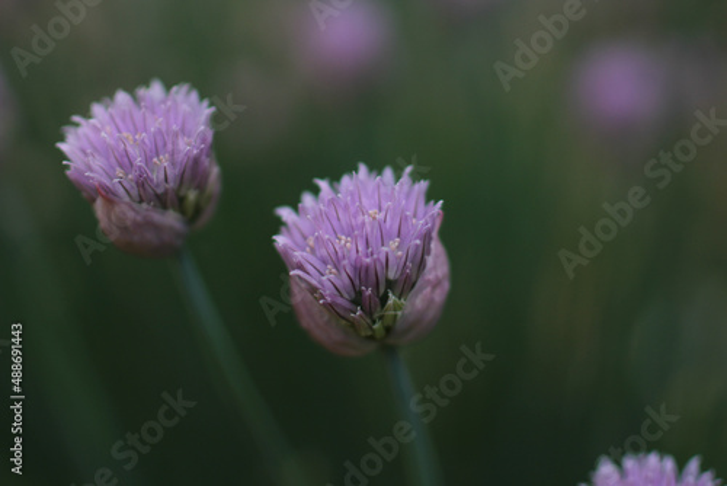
The distance between the camera and the surface at column 322, row 316 comes out to 19.4 cm.
Taking depth into account, the blurred pink flower at column 621, row 88 and the surface at column 543, row 400 are 7.8 cm apart.
The depth of the blurred pink flower at column 621, row 88 is 29.8 cm.
The distance between the camera and the surface at column 543, row 400 comes out to 27.2 cm.
The estimated distance from the surface at column 535, row 320 to the surface at column 620, row 395 is 2.9 cm.
From where the picture was taken, the surface at column 535, row 320 is about 28.4 cm away.
